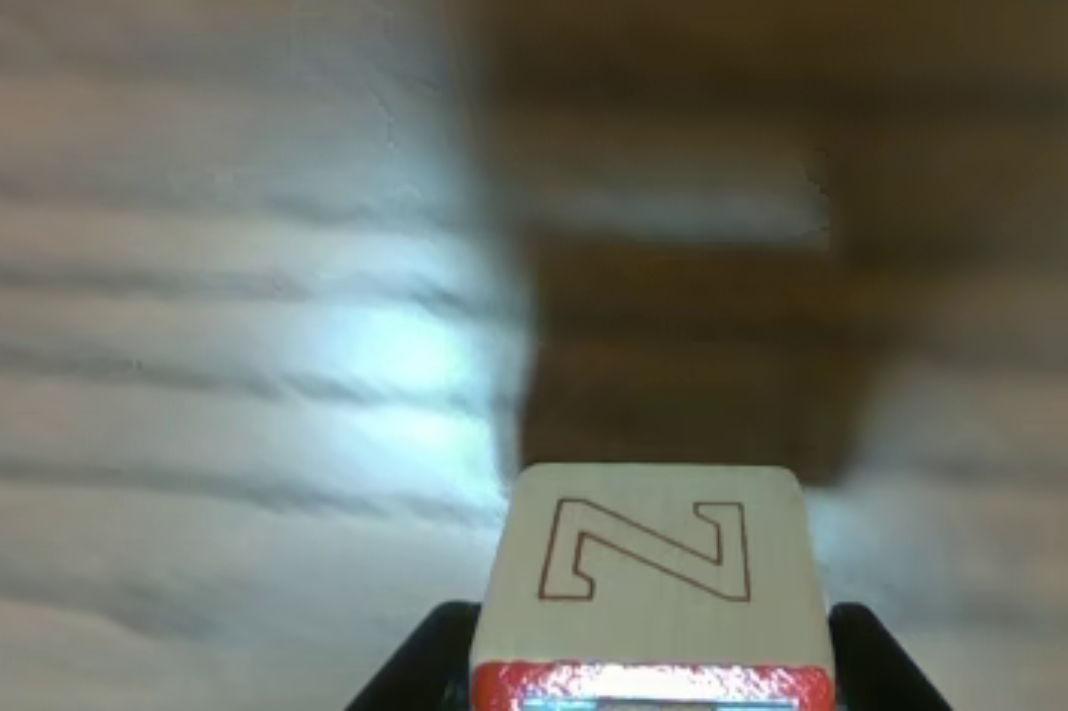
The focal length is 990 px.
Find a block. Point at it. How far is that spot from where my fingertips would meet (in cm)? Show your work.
Where the fingertips would meet: at (633, 655), depth: about 9.5 cm
Block: at (651, 639), depth: about 8.1 cm
Ahead = object depth - fingertip depth = 8.1 - 9.5 = -1.4 cm
Right of the fingertips: about 0.2 cm
Down from the fingertips: about -0.6 cm
Total distance = sqrt(ahead^2 + right^2 + down^2) = sqrt((-1.4)^2 + 0.2^2 + (-0.6)^2) = 1.5 cm
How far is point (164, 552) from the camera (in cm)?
11.4
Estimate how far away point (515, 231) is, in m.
0.094
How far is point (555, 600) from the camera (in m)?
0.085
